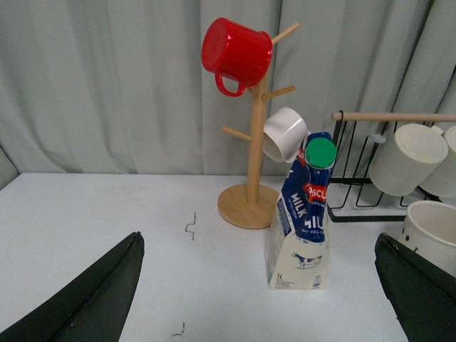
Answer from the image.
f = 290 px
Q1. Left or right: which way must the jaws travel to line up with the small white mug @ (286, 128)?
A1. Right.

Q2. how much to nudge the hand left or right for the green cap @ (320, 149)
A2. Right by 86 mm.

Q3. Is the closest approach of the TCP's axis to the cup @ (236, 51) within 16 mm? Yes or no?
A3. No.

Q4. Range to the cup @ (236, 51)?
A4. 342 mm.

Q5. How far to go forward till I'm level with the small white mug @ (286, 128)?
A5. 357 mm.

Q6. Find the distance between the wooden mug tree @ (246, 204) and the camera.
A6. 517 mm.

